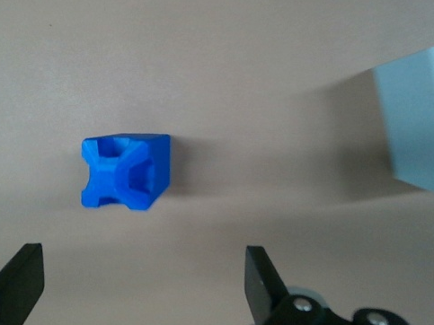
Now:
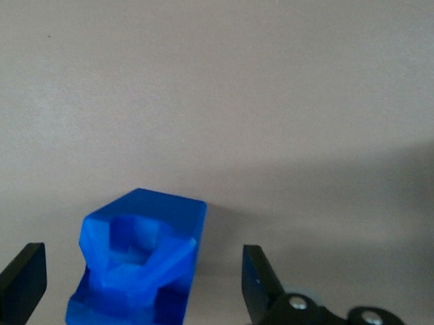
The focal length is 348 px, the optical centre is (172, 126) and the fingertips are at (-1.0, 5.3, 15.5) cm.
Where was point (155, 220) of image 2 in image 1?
[125, 137]
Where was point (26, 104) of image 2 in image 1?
[37, 75]
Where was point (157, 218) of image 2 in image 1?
[127, 136]
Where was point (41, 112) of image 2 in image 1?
[48, 81]
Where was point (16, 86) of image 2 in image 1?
[29, 63]
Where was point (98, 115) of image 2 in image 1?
[89, 80]
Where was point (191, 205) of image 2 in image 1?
[159, 136]
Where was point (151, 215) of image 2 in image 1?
[123, 136]
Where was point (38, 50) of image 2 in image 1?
[43, 36]
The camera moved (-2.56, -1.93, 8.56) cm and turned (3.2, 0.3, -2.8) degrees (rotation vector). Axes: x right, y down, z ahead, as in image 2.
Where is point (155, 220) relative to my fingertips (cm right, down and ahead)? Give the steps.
Match in image 1: (125, 137)
Lens distortion: small
Without the rotation = (125, 137) rotated by (-3.2, -0.3, 2.8) degrees = (122, 154)
Parallax in y = 154 - 220 = -66 px
Pixels from centre = 154 - 126 = 28 px
Depth = (focal length * move down - pixels from centre * move ahead) / parallax = (348 * (-1.93) - 28 * 8.56) / (-66) = (-671.64 - 239.68) / (-66) = -911.32 / (-66) = 13.8 cm
Right of the camera = (x - centre x) * depth / focal length = (155 - 172) * 13.8 / 348 = -0.7 cm
Down from the camera = (y - centre y) * depth / focal length = (220 - 126) * 13.8 / 348 = 3.7 cm
Offset = (right, down, depth) - fingertips = (-0.7, 3.7, 13.8) - (-1.0, 5.3, 15.5) = (0.3, -1.6, -1.7) cm
Would closing now pinch that exact spot? maybe
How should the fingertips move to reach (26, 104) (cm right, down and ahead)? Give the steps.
Match in image 1: (37, 75)
Lens distortion: small
Without the rotation = (37, 75) rotated by (-3.2, -0.3, 2.8) degrees = (38, 88)
Parallax in y = 88 - 104 = -16 px
Pixels from centre = 88 - 126 = -38 px
Depth = (focal length * move down - pixels from centre * move ahead) / parallax = (348 * (-1.93) - (-38) * 8.56) / (-16) = (-671.64 - (-325.28)) / (-16) = -346.36 / (-16) = 21.6 cm
Right of the camera = (x - centre x) * depth / focal length = (26 - 172) * 21.6 / 348 = -9.1 cm
Down from the camera = (y - centre y) * depth / focal length = (104 - 126) * 21.6 / 348 = -1.4 cm
Offset = (right, down, depth) - fingertips = (-9.1, -1.4, 21.6) - (-1.0, 5.3, 15.5) = (-8.1, -6.7, 6.1) cm
Would closing now pinch that exact spot? no
